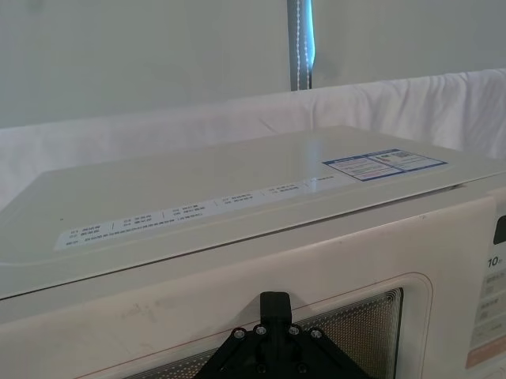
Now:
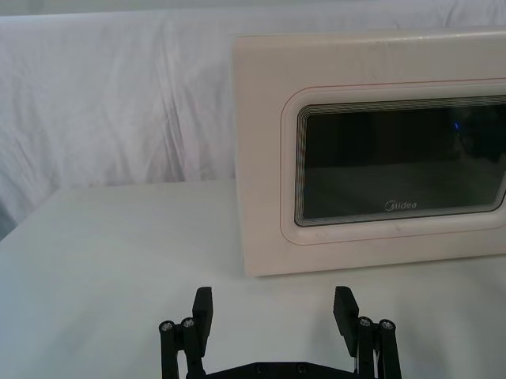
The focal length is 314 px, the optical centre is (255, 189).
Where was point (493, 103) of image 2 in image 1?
[346, 310]
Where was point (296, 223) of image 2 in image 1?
out of view
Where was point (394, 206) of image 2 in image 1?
out of view
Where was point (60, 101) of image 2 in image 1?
out of view
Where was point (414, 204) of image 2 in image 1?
out of view
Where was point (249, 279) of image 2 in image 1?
out of view
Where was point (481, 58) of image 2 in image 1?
[312, 276]
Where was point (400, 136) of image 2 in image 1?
out of view
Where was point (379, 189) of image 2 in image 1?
out of view
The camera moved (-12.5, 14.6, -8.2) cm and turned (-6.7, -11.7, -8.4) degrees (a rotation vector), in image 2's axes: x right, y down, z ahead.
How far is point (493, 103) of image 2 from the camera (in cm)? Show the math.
In image 1: (346, 310)
Lens distortion: small
Without the rotation = (346, 310) rotated by (6.7, 11.7, 8.4) degrees = (398, 294)
Shift in y = 294 - 103 = 191 px
Pixels from centre = 294 - 189 = 105 px
Depth = (focal length * move down - pixels from centre * move ahead) / shift = (314 * 14.6 - 105 * (-8.2)) / 191 = (4584.4 - (-861)) / 191 = 5445.4 / 191 = 28.5 cm
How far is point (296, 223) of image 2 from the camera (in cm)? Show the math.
In image 1: out of view, so can't triangulate
Depth by eye: about 32.3 cm
